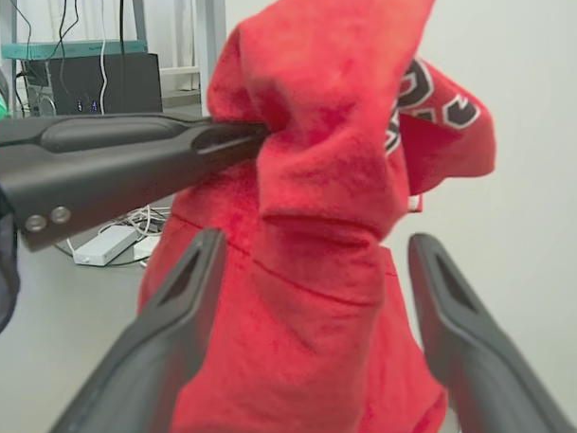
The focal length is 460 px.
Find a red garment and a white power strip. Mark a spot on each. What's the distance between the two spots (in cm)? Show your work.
Red garment: pixel (313, 399), depth ≈ 11.6 cm
White power strip: pixel (116, 241), depth ≈ 130.6 cm
Offset in the image plane ≈ 57.1 cm
Depth offset = 130.6 - 11.6 = 119.0 cm
Distance = √(offset in the image plane² + depth offset²) = √(57.1² + 119.0²) = 132.0 cm
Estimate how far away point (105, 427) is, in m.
0.064
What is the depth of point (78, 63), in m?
1.686
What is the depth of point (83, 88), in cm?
175.8
